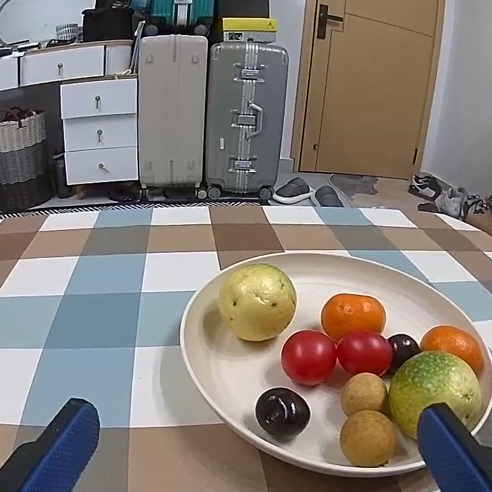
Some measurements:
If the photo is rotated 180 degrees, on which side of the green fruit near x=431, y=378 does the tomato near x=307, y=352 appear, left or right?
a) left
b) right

b

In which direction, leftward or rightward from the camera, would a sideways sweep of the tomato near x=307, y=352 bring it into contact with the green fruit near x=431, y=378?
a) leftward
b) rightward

b

